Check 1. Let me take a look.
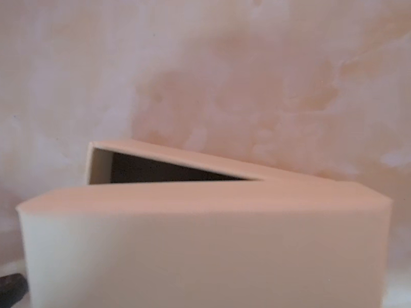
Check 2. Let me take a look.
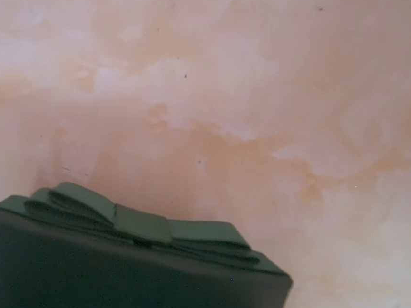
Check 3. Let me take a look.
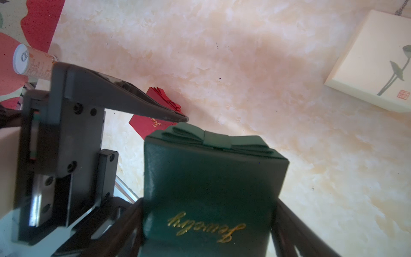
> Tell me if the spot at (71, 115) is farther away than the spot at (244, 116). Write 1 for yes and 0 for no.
0
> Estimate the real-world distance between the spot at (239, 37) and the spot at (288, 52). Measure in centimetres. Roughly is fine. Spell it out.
Nine centimetres
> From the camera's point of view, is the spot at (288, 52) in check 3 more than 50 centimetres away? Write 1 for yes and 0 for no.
0
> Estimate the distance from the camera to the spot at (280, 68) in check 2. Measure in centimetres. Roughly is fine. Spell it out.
Thirteen centimetres
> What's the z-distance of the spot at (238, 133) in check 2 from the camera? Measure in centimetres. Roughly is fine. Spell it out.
Twelve centimetres
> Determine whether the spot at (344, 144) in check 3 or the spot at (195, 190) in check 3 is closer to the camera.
The spot at (195, 190) in check 3
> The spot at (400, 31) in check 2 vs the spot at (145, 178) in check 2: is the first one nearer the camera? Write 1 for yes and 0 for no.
0
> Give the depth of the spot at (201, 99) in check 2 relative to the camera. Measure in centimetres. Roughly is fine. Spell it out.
Twelve centimetres
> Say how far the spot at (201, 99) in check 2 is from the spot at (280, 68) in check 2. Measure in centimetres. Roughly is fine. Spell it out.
Three centimetres
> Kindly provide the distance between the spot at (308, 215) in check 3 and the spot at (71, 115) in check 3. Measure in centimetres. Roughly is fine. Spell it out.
Thirty-one centimetres
